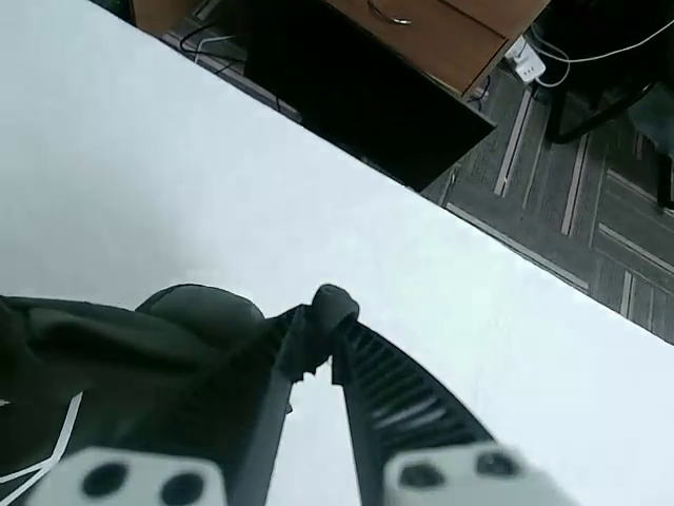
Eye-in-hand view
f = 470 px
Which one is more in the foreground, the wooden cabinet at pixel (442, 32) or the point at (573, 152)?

wooden cabinet at pixel (442, 32)

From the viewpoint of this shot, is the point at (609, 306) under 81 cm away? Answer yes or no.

No.

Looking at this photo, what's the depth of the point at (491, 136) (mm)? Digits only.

1387

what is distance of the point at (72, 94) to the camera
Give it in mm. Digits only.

311

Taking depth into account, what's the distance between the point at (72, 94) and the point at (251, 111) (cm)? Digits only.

11.5

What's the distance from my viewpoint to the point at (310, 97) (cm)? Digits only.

109.4

